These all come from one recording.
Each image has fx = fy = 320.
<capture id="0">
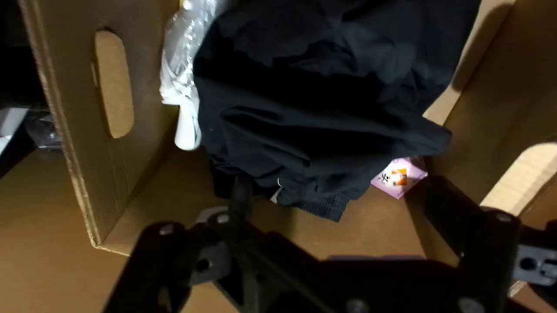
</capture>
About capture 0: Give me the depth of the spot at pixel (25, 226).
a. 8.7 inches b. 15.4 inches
b
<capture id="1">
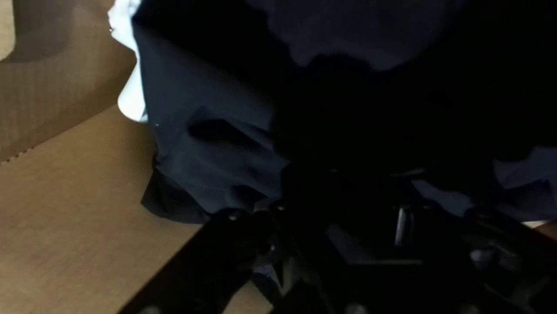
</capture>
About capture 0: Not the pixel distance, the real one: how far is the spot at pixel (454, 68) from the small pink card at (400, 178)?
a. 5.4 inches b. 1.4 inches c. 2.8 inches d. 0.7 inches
a
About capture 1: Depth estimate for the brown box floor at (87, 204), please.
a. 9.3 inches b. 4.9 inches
a
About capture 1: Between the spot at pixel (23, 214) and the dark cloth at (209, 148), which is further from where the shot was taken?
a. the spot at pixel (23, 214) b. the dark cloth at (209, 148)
a
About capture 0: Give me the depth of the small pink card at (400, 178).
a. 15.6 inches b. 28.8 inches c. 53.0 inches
a
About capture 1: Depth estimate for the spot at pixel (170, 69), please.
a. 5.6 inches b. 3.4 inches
a
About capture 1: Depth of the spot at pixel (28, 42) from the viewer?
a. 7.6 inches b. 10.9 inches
a
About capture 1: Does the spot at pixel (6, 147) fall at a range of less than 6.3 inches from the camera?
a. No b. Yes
a
